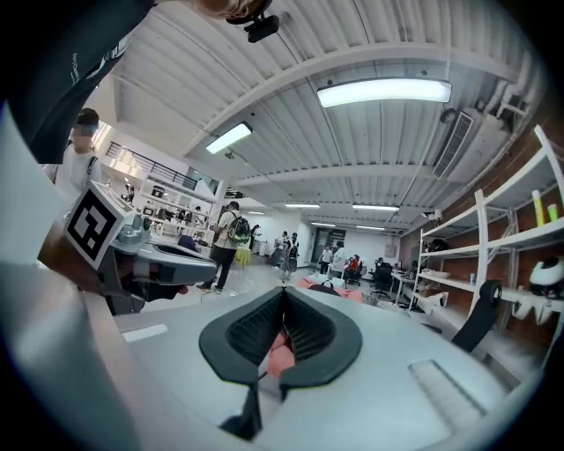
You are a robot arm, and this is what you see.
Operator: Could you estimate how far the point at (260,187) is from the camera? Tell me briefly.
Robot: The camera is 453 centimetres from the point at (260,187).
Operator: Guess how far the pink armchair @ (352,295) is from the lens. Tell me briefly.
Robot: Approximately 105 centimetres.
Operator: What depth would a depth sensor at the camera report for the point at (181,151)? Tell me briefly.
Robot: The camera is 272 centimetres from the point at (181,151).
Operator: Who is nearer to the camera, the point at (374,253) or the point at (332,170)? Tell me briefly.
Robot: The point at (332,170) sits closer.
